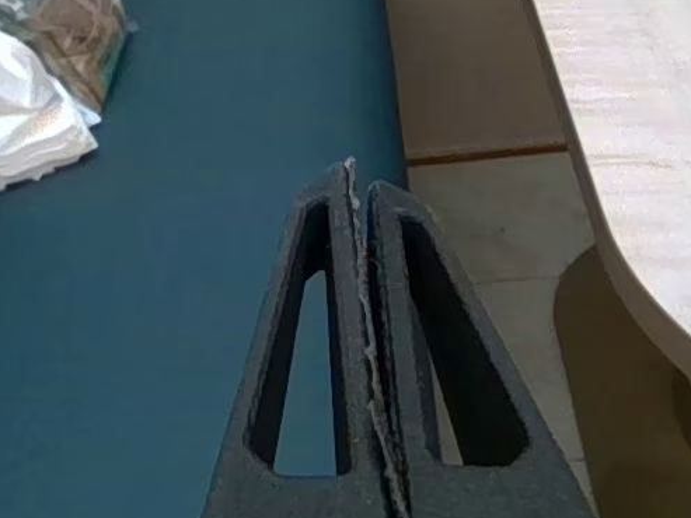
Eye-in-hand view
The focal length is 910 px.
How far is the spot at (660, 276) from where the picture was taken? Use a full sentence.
Seen from the camera, the spot at (660, 276) lies at a depth of 37.1 cm.
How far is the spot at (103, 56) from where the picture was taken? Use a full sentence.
Seen from the camera, the spot at (103, 56) lies at a depth of 112.6 cm.
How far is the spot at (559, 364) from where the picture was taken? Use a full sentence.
Seen from the camera, the spot at (559, 364) lies at a depth of 132.1 cm.
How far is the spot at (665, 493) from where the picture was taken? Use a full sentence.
Seen from the camera, the spot at (665, 493) lies at a depth of 113.3 cm.
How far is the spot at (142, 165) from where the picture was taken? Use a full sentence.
Seen from the camera, the spot at (142, 165) lies at a depth of 102.0 cm.
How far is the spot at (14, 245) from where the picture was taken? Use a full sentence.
Seen from the camera, the spot at (14, 245) lies at a depth of 93.7 cm.
